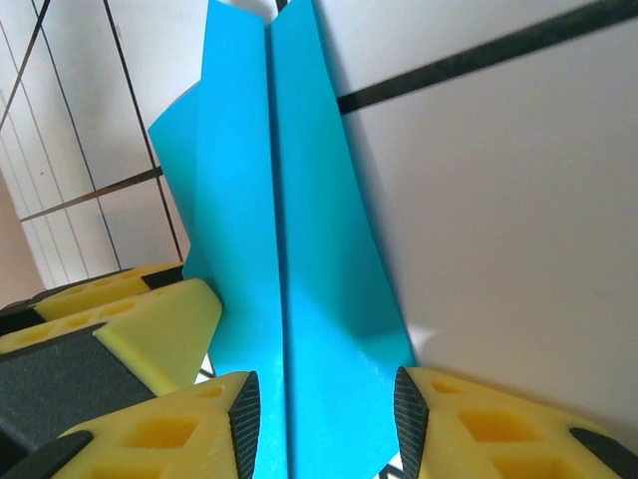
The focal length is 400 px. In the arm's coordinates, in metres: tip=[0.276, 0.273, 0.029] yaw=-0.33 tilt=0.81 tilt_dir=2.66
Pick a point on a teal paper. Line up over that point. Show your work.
Teal paper: pixel (349, 344)
Where the gripper would land: (367, 361)
Error right in the image ≈ -0.005 m
Error up in the image ≈ 0.003 m
Image right, in the arm's axes = (cos(yaw), sin(yaw)) = (cos(-0.33), sin(-0.33)) = (0.946, -0.324)
Image up, in the arm's axes = (-sin(yaw), cos(yaw)) = (0.324, 0.946)
Move = error right · image right + error up · image up = -0.005 · (0.946, -0.324) + 0.003 · (0.324, 0.946) = (-0.004, 0.004) m
Target = tip + move = (0.276, 0.273) + (-0.004, 0.004) = (0.272, 0.277) m
Length of the move = √((-0.004)² + 0.004²) = 0.006 m
Lined up before the move (within 0.02 m)? 0.006 < 0.02, so yes
